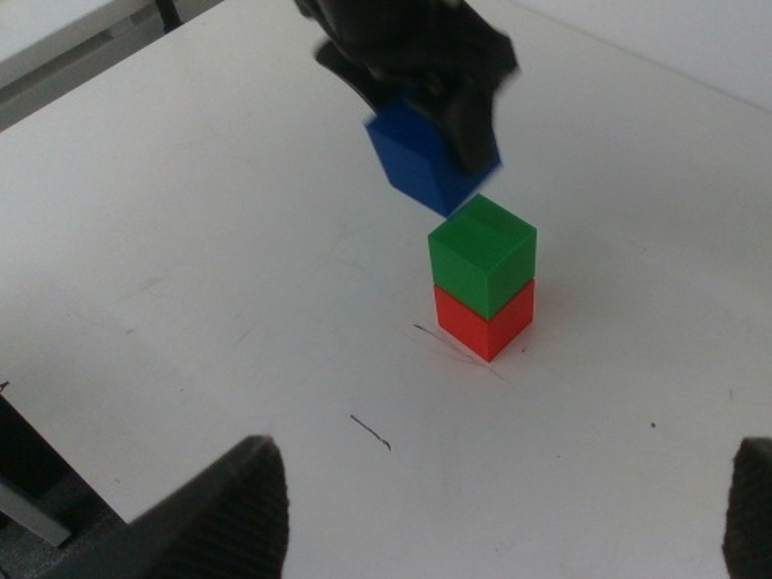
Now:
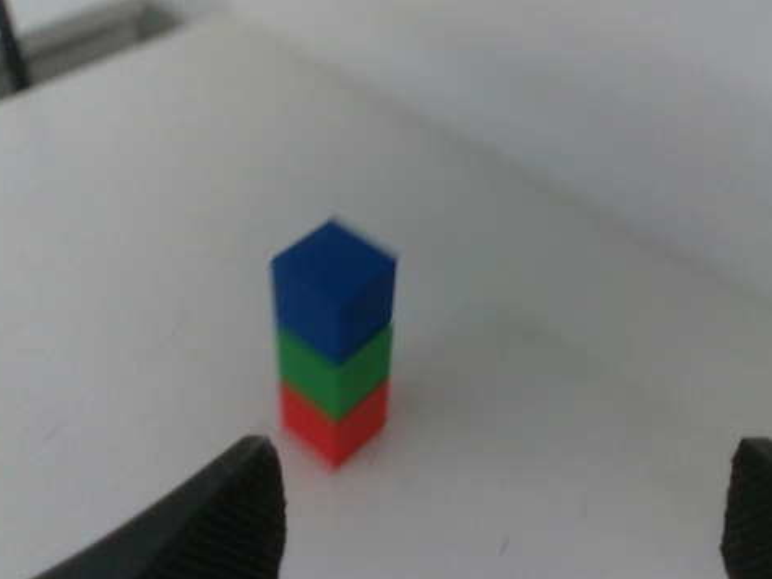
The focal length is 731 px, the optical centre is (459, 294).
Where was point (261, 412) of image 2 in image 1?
[418, 314]
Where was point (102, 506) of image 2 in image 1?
[293, 398]
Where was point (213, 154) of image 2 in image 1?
hidden
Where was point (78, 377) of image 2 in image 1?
[259, 288]
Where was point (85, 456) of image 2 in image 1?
[273, 356]
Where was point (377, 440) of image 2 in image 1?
[525, 336]
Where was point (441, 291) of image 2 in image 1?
[579, 190]
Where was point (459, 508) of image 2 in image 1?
[607, 396]
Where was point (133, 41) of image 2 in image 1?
out of view
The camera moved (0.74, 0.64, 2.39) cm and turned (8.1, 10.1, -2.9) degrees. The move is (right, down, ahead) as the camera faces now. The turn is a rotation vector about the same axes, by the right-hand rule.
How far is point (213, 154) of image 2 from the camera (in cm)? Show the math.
Match in image 1: hidden, so can't triangulate
Depth ≈ 71.6 cm
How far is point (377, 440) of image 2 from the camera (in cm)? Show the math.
Match in image 1: (525, 336)
Lens distortion: small
Without the rotation = (525, 336) rotated by (-8.1, -10.1, 2.9) degrees = (391, 442)
Shift in x = 391 − 377 = 14 px
Pixels from centre = 391 − 459 = -68 px
Depth = (focal length × move right − pixels from centre × move ahead) ÷ shift = (731 × 0.74 − (-68) × 2.39) ÷ 14 = (540.94 − (-162.52)) ÷ 14 = 703.46 ÷ 14 = 50.2 cm
